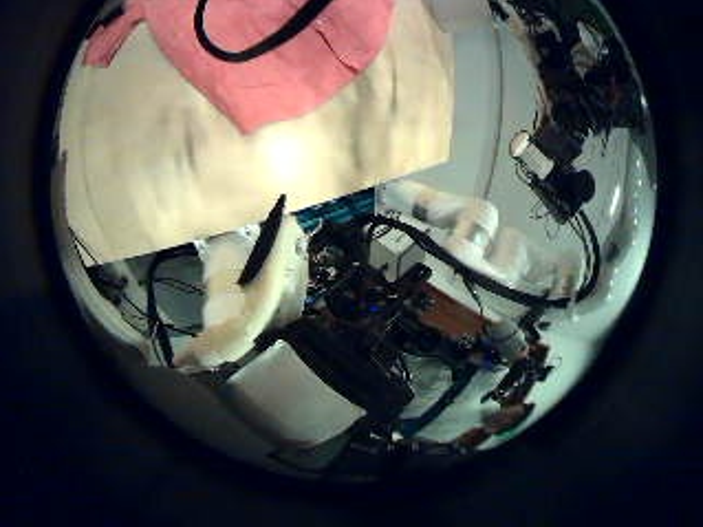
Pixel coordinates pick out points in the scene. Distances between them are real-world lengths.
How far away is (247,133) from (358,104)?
0.706 feet

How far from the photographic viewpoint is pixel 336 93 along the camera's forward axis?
0.18m

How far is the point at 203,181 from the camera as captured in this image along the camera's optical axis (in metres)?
0.17

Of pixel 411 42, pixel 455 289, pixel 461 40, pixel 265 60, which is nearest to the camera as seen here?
pixel 265 60

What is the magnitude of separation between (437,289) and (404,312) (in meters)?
1.52

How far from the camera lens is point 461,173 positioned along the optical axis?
88.4cm

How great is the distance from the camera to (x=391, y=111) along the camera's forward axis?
260 millimetres

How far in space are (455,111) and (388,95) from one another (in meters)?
0.86

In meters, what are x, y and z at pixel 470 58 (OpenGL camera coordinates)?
(0.737, 1.007, -0.289)

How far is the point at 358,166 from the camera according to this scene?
312 mm

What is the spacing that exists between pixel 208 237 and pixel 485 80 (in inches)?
53.54

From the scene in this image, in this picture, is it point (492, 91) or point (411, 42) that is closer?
point (411, 42)

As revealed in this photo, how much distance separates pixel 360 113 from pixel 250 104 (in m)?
0.21

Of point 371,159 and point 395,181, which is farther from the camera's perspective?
point 395,181

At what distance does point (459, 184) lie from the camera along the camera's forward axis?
3.112 ft

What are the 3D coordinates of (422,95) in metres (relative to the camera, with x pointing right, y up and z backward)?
(0.212, 0.433, -0.274)

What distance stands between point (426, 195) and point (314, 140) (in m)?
0.30

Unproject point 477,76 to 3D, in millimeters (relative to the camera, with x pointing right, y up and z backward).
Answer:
(769, 912, -361)

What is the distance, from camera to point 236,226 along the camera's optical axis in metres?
0.25

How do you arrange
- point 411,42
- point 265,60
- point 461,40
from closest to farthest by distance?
point 265,60 < point 411,42 < point 461,40

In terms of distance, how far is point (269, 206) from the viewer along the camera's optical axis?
26.1 cm

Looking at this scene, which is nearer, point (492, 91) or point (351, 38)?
point (351, 38)

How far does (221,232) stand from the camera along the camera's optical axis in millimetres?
242
